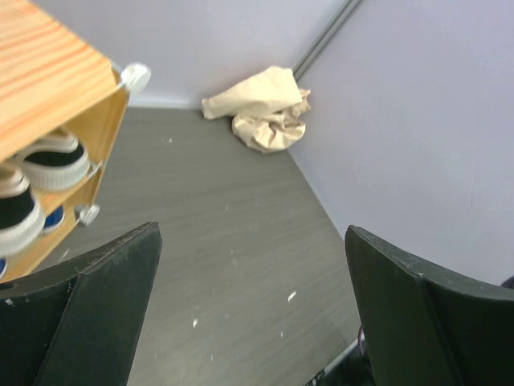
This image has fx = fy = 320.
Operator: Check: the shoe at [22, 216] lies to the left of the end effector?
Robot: Yes
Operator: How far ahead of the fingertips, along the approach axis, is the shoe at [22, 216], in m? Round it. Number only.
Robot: 0.09
